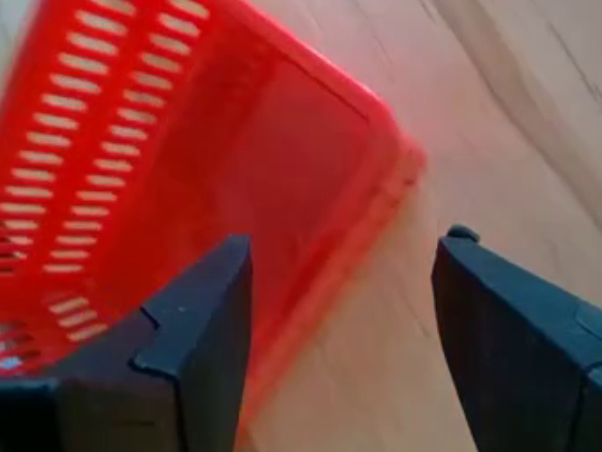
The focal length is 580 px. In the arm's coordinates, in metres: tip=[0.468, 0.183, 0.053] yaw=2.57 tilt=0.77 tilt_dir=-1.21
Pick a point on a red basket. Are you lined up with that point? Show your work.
Red basket: pixel (185, 135)
Spot straight below the gripper: (444, 242)
Offset right in the picture ≈ -0.072 m
Offset up in the picture ≈ 0.029 m
Picture right, in the arm's axes = (cos(yaw), sin(yaw)) = (cos(2.57), sin(2.57)) = (-0.841, 0.541)
Picture up, in the arm's axes = (-sin(yaw), cos(yaw)) = (-0.541, -0.841)
Move = offset right * picture right + offset up * picture up = -0.072 * (-0.841, 0.541) + 0.029 * (-0.541, -0.841) = (0.045, -0.063) m
Target = tip + move = (0.468, 0.183) + (0.045, -0.063) = (0.513, 0.120) m
Distance to move = sqrt(0.045^2 + (-0.063)^2) = 0.077 m
Lined up (within 0.02 m)? 0.077 >= 0.02, so no
